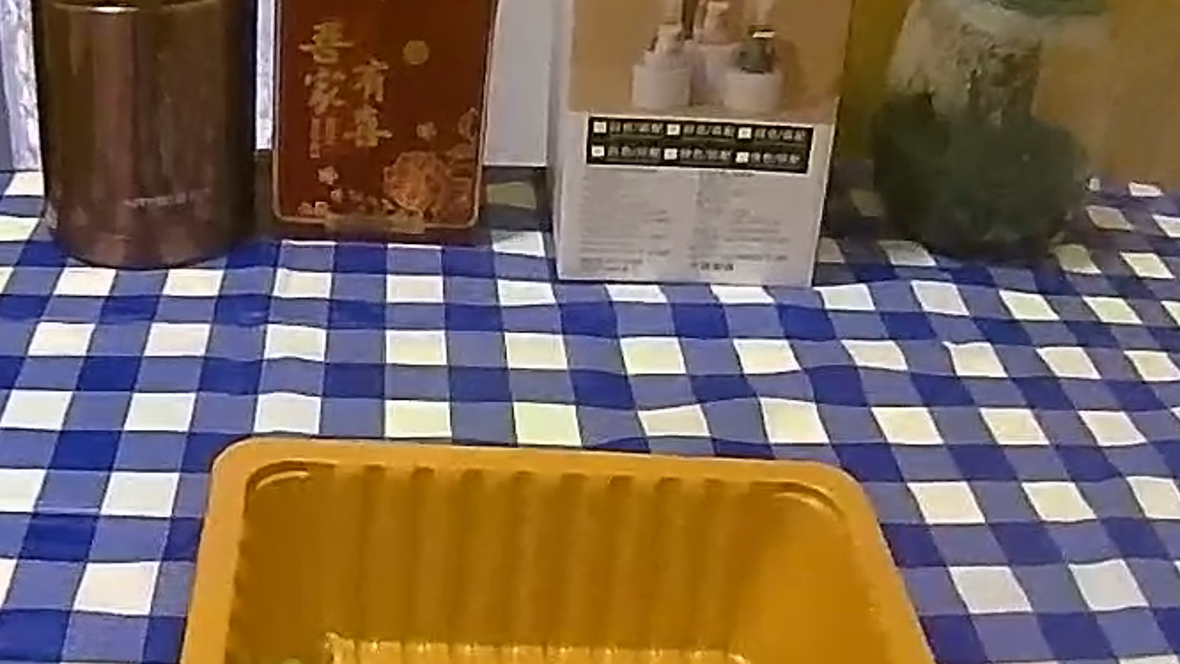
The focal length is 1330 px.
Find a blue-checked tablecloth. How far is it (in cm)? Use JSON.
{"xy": [1156, 539], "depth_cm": 52.7}
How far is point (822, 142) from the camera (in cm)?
62.6
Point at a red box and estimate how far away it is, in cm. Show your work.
Location: (388, 87)
Edges: (274, 80), (488, 87)
Span in the image = sqrt((488 - 274)^2 + (87 - 80)^2) = 214 px
Actual span: about 10.7 cm
Distance = focal length * actual span / span in the image = 1330 * 10.7 / 214 = 66.5 cm
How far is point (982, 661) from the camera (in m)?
0.467
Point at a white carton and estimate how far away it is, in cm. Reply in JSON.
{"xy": [695, 78], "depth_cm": 60.3}
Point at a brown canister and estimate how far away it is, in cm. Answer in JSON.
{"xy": [144, 59], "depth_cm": 59.4}
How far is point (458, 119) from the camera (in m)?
0.648
